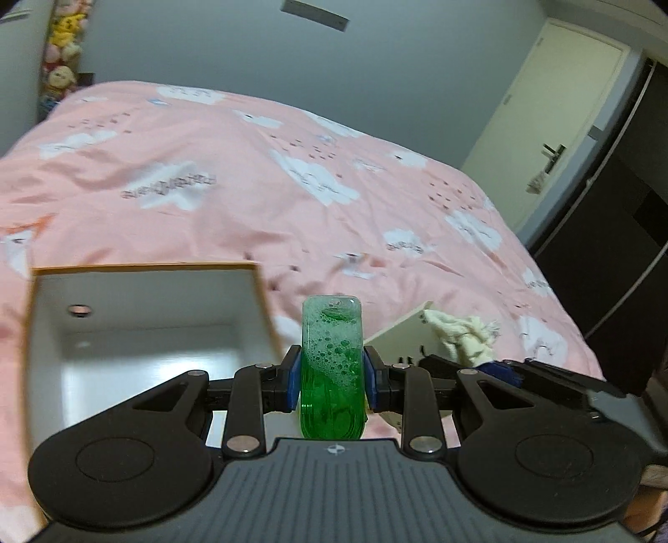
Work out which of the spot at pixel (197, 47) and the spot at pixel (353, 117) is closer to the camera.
the spot at pixel (197, 47)
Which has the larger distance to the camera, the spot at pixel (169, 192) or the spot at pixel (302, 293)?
the spot at pixel (169, 192)
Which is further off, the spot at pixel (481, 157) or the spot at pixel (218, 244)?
the spot at pixel (481, 157)
